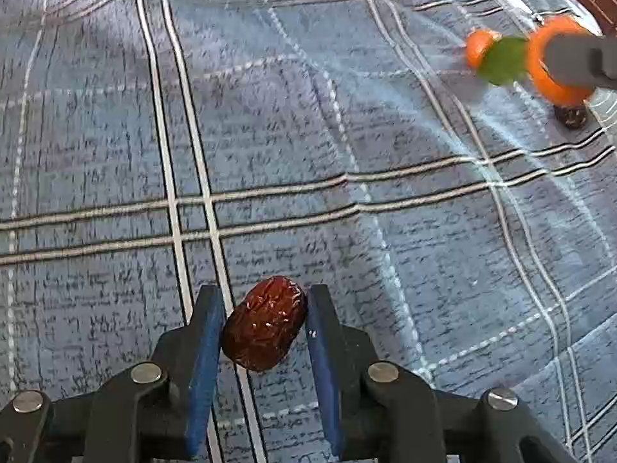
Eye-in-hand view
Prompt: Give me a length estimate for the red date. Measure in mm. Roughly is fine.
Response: 30 millimetres.

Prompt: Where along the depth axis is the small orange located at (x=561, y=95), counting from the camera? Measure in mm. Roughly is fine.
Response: 115 millimetres.

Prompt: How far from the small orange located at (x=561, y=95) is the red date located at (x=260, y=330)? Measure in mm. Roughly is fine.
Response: 136 millimetres.

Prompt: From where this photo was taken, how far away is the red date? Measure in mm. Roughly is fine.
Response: 110 millimetres.

